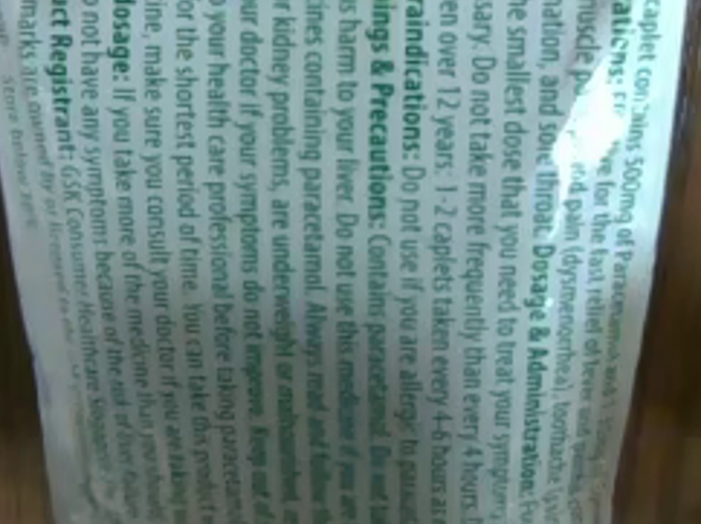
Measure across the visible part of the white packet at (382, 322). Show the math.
True span ≈ 4.5 cm
Edges: (25, 310), (642, 331)
Span in the image = √((642 − 25)² + (331 − 310)²) = 617 px
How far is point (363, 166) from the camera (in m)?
0.062
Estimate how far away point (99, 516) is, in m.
0.073
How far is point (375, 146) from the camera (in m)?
0.061
